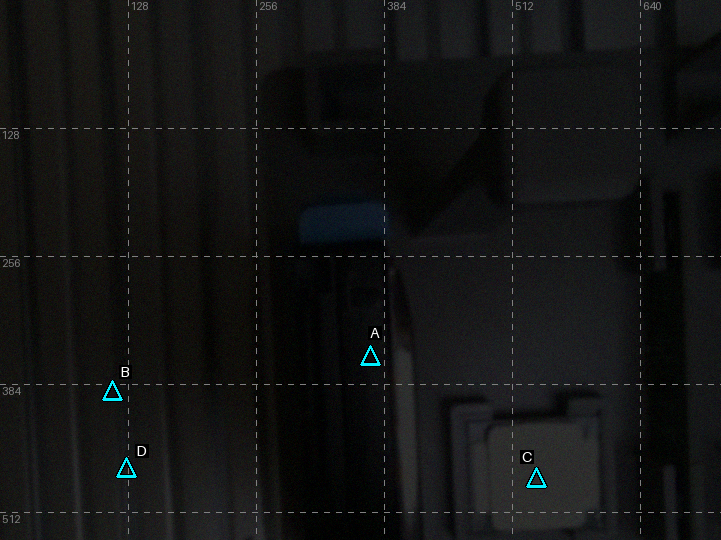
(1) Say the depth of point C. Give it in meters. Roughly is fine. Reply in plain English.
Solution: Its depth is about 0.26 m.
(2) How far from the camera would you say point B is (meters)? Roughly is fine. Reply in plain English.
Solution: Point B sits about 0.27 m away.
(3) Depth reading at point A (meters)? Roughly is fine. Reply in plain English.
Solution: Close to 0.12 m.
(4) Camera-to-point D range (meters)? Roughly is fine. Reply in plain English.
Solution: Maybe 0.27 m.
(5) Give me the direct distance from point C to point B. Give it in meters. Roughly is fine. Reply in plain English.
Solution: Around 0.18 m, point to point.
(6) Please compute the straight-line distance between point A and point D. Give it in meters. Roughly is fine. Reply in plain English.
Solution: About 0.19 m, straight-line.
